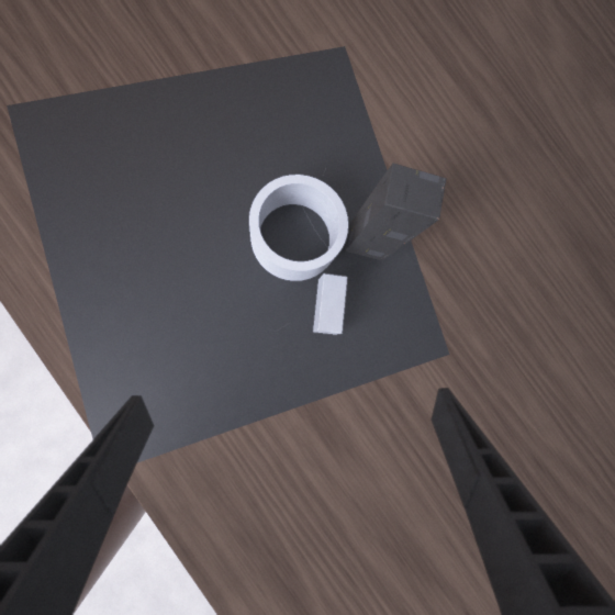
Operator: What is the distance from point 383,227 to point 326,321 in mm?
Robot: around 100 mm
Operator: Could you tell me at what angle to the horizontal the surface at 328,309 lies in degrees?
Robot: around 0 degrees
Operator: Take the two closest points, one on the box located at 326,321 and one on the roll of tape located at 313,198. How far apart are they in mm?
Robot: around 5 mm
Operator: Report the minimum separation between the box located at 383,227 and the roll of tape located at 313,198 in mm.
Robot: around 9 mm
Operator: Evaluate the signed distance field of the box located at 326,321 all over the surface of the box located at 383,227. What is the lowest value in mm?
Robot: around 35 mm
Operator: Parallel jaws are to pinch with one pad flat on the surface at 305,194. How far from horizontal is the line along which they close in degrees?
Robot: around 0 degrees
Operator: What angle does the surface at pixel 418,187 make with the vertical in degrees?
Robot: around 90 degrees
